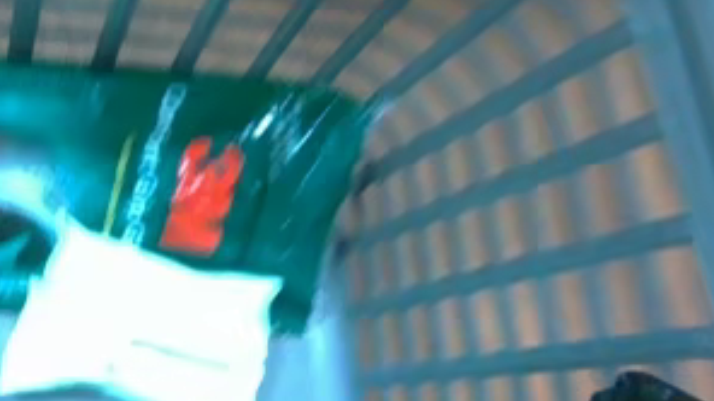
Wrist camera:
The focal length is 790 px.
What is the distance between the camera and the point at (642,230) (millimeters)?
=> 287
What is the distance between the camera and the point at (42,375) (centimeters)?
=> 34
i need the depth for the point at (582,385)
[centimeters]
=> 30
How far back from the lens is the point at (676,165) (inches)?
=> 11
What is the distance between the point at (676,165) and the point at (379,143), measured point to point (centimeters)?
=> 15
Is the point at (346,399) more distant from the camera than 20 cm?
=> Yes.
